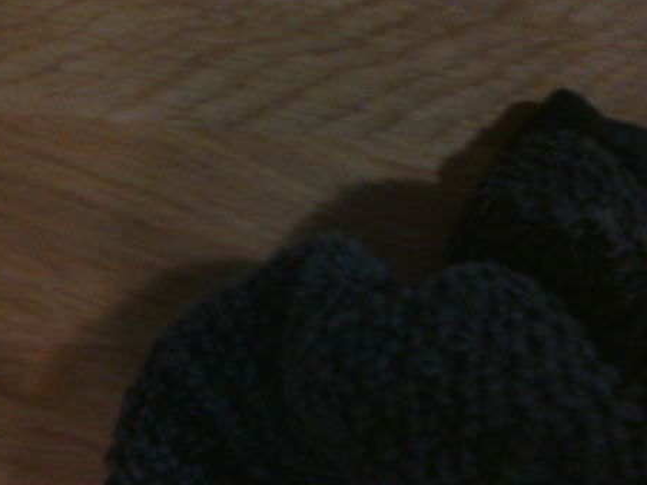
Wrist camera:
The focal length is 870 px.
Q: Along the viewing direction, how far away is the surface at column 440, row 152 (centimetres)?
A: Approx. 20 centimetres
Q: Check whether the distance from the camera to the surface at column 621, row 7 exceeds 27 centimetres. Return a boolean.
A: False
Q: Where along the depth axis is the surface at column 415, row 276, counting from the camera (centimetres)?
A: Approx. 19 centimetres
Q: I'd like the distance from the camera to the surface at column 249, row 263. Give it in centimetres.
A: Approx. 18 centimetres
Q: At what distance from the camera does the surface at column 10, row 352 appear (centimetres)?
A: Approx. 18 centimetres
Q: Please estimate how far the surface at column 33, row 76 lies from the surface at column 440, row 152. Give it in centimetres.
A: Approx. 9 centimetres
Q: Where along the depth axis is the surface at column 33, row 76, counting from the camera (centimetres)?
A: Approx. 19 centimetres
